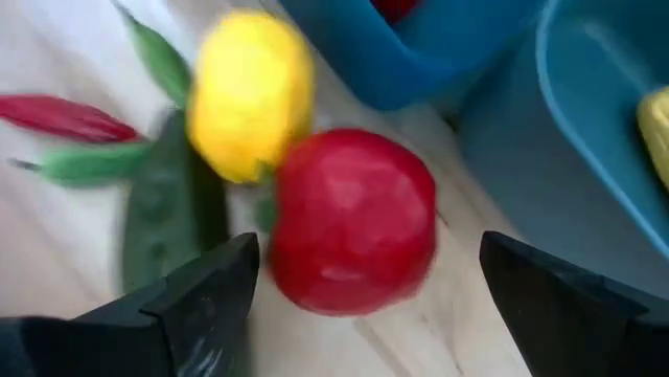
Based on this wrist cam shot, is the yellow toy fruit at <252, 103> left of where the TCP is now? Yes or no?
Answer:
yes
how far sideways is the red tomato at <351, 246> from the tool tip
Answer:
My estimate is 7 millimeters to the left.
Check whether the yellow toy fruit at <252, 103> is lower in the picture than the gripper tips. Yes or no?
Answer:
No.
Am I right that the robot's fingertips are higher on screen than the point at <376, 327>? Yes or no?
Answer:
Yes.
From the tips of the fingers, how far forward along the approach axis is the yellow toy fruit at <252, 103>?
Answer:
That'd be 25 millimeters.
